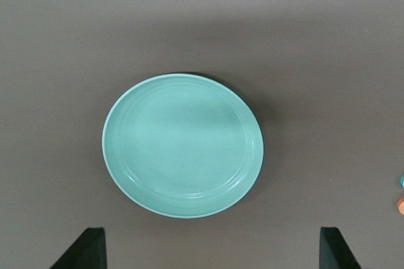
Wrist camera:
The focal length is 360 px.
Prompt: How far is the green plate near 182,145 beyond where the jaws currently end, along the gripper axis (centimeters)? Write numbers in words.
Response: Thirty centimetres

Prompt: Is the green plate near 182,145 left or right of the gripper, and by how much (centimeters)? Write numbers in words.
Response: Left by six centimetres

